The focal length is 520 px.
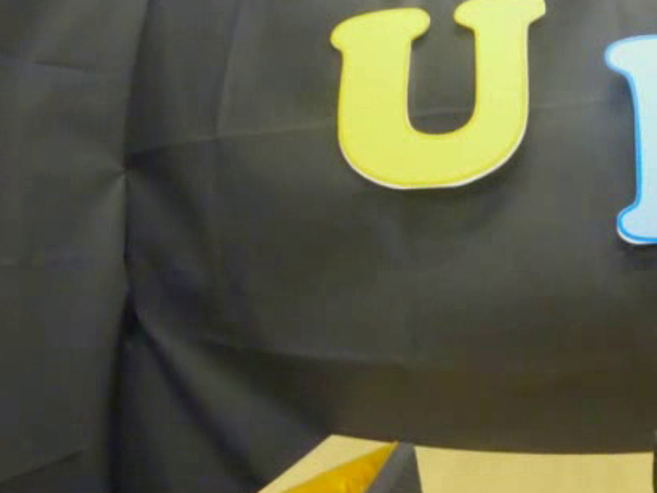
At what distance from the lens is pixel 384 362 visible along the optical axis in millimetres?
820

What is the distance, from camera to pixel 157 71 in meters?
1.082

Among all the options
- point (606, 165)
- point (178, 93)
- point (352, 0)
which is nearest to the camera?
point (606, 165)

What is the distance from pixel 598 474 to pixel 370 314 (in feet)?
1.485

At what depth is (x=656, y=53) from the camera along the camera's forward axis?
576mm

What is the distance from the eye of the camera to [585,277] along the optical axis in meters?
0.651

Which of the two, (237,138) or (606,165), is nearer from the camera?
(606,165)

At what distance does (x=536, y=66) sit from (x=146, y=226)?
86.3cm

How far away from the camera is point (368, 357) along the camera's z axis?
0.833 meters

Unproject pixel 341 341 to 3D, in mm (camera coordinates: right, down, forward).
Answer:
(15, 180, 857)

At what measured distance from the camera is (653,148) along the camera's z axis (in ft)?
1.932

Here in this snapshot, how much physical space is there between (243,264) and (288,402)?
0.968 ft

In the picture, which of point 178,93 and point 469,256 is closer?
point 469,256

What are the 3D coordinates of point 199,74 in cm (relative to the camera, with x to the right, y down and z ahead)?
(-30.0, -39.0, 101.2)

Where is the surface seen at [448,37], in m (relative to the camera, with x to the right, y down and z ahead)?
(0.170, -0.380, 0.743)

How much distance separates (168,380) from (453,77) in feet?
3.006

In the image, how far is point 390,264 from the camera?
31.54 inches

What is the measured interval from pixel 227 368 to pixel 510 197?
26.07 inches

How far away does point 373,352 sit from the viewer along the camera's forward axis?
82.8 cm

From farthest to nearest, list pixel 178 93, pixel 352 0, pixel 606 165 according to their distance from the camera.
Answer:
pixel 178 93 > pixel 352 0 > pixel 606 165

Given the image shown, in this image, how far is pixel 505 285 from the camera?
2.331 ft

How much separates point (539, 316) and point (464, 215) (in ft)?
0.669
